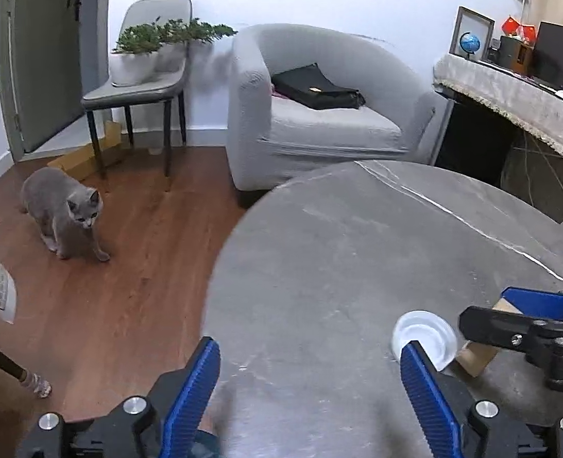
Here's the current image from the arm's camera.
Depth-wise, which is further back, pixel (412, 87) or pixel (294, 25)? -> pixel (294, 25)
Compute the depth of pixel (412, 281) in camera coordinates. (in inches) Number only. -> 8.4
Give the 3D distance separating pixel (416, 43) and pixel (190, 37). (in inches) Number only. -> 43.7
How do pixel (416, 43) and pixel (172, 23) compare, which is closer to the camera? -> pixel (172, 23)
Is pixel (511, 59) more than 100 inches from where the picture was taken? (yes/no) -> No
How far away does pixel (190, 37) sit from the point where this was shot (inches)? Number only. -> 44.7
